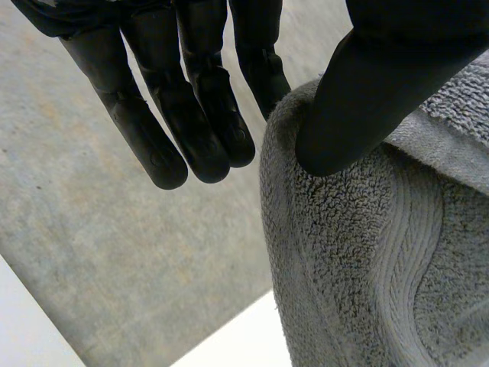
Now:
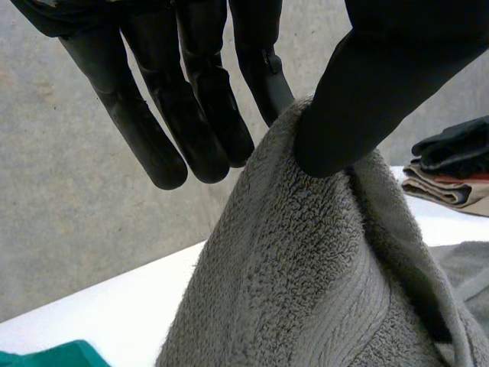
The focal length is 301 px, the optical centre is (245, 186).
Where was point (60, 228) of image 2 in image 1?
[182, 278]
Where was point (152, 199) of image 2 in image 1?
[252, 231]
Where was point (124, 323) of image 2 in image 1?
[267, 356]
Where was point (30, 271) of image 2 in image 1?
[168, 323]
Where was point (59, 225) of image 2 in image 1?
[181, 276]
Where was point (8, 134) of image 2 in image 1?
[123, 208]
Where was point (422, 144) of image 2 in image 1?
out of view
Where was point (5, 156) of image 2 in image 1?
[126, 227]
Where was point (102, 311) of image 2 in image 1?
[241, 348]
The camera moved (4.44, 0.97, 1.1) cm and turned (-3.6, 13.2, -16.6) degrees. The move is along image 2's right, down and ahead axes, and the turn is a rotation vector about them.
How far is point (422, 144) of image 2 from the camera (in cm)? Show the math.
Same point in image 1: out of view, so can't triangulate
Depth by eye ≈ 67.6 cm
